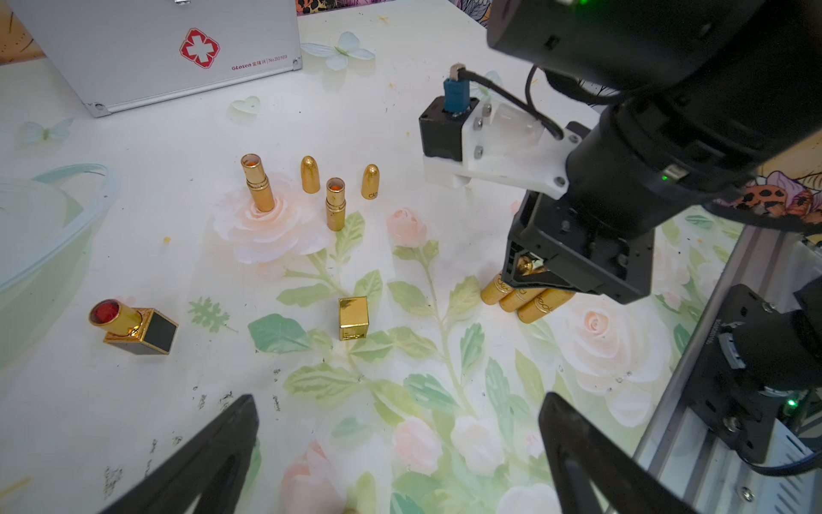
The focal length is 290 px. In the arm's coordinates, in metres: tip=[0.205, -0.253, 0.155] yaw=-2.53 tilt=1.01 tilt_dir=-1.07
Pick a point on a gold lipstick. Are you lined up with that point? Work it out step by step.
Gold lipstick: at (252, 163)
Going straight down, the gripper lands at: (370, 422)
Error right in the picture ~ -0.121 m
Error up in the picture ~ 0.192 m
Picture right, in the arm's axes = (cos(yaw), sin(yaw)) = (cos(-2.53), sin(-2.53)) = (-0.819, -0.574)
Picture up, in the arm's axes = (-sin(yaw), cos(yaw)) = (0.574, -0.819)
Move = error right * picture right + error up * picture up = -0.121 * (-0.819, -0.574) + 0.192 * (0.574, -0.819) = (0.209, -0.088) m
Goal = tip + move = (0.205, -0.253) + (0.209, -0.088) = (0.414, -0.341) m
Length of the move = sqrt(0.209**2 + (-0.088)**2) = 0.227 m
Lined up (within 0.02 m)? 0.227 >= 0.02, so no
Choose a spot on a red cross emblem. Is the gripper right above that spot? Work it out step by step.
Red cross emblem: at (201, 49)
Going straight down, the gripper lands at: (370, 422)
Error right in the picture ~ -0.218 m
Error up in the picture ~ 0.356 m
Picture right, in the arm's axes = (cos(yaw), sin(yaw)) = (cos(-2.53), sin(-2.53)) = (-0.819, -0.574)
Picture up, in the arm's axes = (-sin(yaw), cos(yaw)) = (0.574, -0.819)
Move = error right * picture right + error up * picture up = -0.218 * (-0.819, -0.574) + 0.356 * (0.574, -0.819) = (0.383, -0.166) m
Goal = tip + move = (0.205, -0.253) + (0.383, -0.166) = (0.588, -0.419) m
Length of the move = sqrt(0.383**2 + (-0.166)**2) = 0.417 m
Lined up (within 0.02 m)? 0.417 >= 0.02, so no
